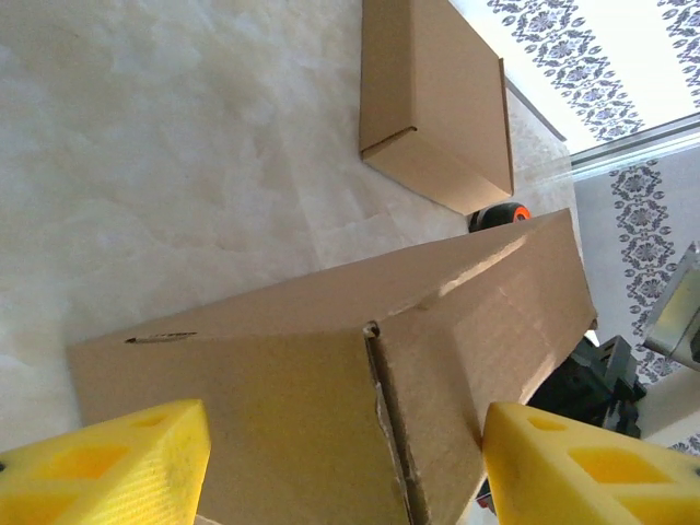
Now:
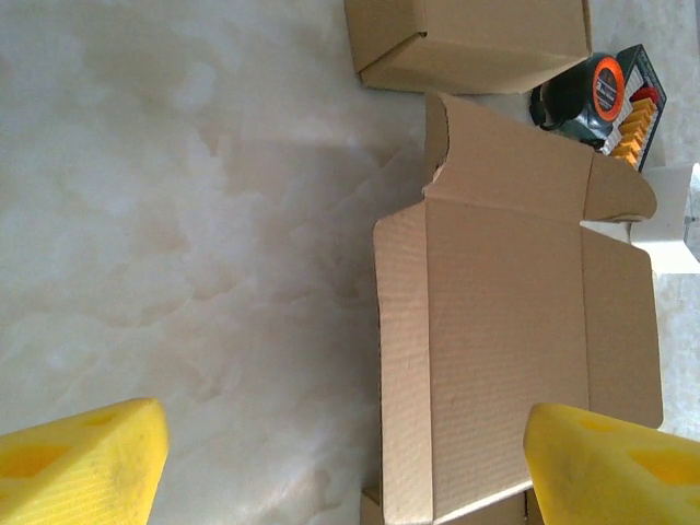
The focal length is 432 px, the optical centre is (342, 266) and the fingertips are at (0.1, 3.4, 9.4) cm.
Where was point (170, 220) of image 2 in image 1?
[217, 183]
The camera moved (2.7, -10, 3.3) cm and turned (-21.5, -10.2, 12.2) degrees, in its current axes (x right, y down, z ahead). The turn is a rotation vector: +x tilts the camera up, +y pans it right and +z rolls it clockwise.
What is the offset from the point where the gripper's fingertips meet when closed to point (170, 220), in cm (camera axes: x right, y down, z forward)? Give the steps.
In image 1: (217, 183)
Lens distortion: small
With the camera's turn undone = (217, 183) rotated by (21.5, 10.2, -12.2) degrees = (251, 26)
Shift in y = 26 - 220 = -194 px
Pixels from centre = 26 - 266 = -240 px
Depth = (focal length * move down - pixels from centre * move ahead) / shift = (432 * (-10) - (-240) * 3.3) / (-194) = (-4320 - (-792)) / (-194) = -3528 / (-194) = 18.2 cm
Right of the camera = (x - centre x) * depth / focal length = (170 - 342) * 18.2 / 432 = -7.2 cm
Down from the camera = (y - centre y) * depth / focal length = (220 - 266) * 18.2 / 432 = -1.9 cm
From the fingertips = (right, down, depth) - fingertips = (-7.2, -1.9, 18.2) - (0.1, 3.4, 9.4) = (-7.3, -5.3, 8.8) cm
Would closing now pinch that exact spot? no
